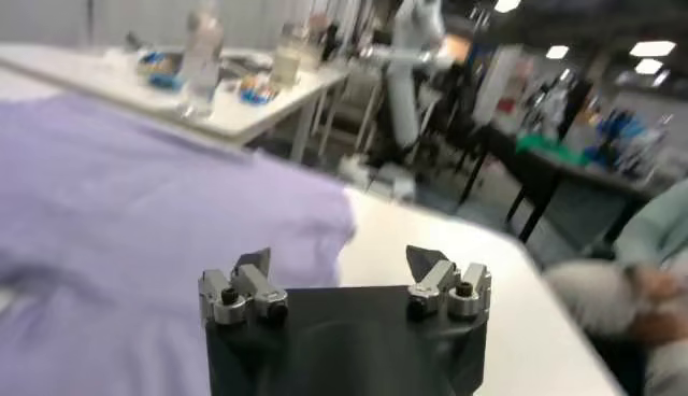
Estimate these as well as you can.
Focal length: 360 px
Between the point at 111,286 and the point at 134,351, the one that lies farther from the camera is the point at 111,286.
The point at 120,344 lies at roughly 241 mm from the camera.
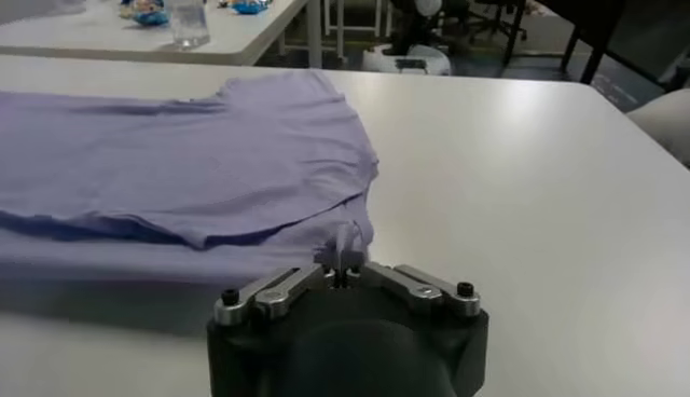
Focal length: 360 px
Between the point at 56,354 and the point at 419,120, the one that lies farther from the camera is the point at 419,120.
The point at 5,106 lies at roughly 469 mm from the camera.
